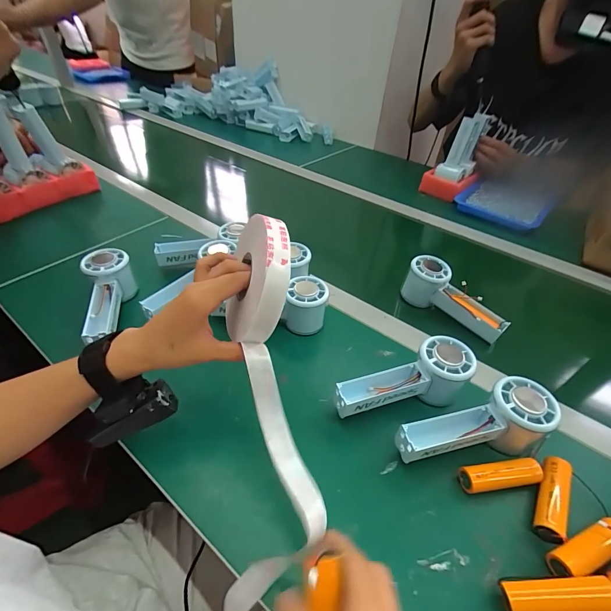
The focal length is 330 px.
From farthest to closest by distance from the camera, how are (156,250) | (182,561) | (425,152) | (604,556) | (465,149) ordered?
(425,152), (465,149), (156,250), (182,561), (604,556)

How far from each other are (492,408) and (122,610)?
39.6 cm

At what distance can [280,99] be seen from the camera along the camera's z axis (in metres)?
1.120

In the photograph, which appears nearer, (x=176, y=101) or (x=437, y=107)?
(x=437, y=107)

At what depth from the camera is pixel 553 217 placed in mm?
652

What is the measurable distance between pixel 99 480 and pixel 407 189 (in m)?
1.084

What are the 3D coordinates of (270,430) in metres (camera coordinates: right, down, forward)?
(-0.028, 0.098, 0.259)

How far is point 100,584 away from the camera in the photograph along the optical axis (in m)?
0.330

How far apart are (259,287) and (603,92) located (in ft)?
3.737

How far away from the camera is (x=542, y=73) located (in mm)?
806

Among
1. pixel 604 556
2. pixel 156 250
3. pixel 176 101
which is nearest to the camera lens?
pixel 604 556

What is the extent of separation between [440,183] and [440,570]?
2.434ft

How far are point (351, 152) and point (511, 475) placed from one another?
3.042 feet

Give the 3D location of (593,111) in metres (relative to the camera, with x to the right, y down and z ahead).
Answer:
(0.780, -0.526, 0.897)

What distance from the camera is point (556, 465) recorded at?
1.010 feet

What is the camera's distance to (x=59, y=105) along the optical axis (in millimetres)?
1148

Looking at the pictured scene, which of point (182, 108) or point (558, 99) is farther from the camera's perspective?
point (182, 108)

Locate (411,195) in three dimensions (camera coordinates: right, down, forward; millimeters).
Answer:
(268, -280, 839)

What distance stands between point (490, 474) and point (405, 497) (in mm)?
81

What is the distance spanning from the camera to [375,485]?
1.013 ft

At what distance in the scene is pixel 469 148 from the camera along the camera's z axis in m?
0.750

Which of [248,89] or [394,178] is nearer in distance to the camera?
[394,178]

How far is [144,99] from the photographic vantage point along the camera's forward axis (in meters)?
1.139
